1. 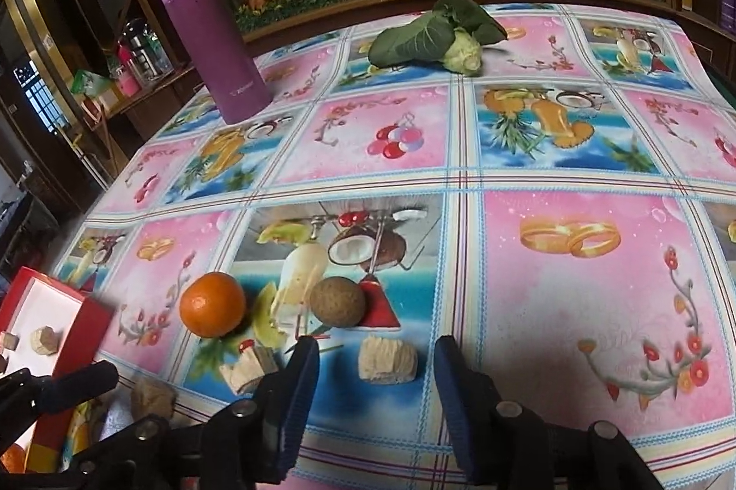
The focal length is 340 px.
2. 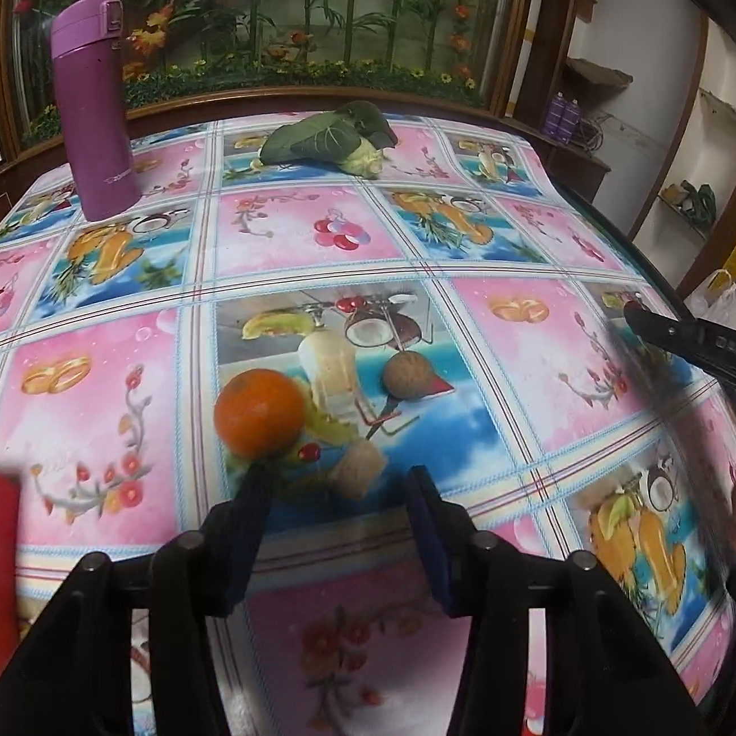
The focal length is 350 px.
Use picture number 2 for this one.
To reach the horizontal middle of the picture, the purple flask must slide right.
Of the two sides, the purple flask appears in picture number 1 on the left.
